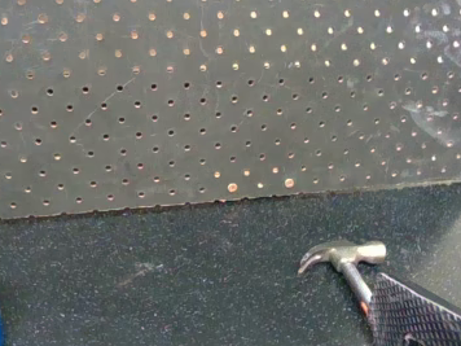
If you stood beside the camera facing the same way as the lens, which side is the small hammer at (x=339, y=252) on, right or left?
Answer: right
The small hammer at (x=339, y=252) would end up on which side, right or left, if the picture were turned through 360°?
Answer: right
